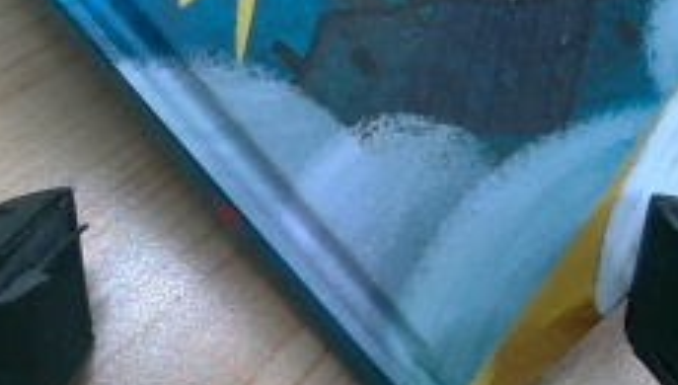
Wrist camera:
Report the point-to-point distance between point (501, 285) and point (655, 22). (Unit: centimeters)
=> 5.0 cm
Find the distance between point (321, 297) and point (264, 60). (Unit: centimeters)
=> 3.9 cm
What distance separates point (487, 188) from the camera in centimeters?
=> 10.0 cm
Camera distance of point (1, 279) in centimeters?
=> 6.9 cm
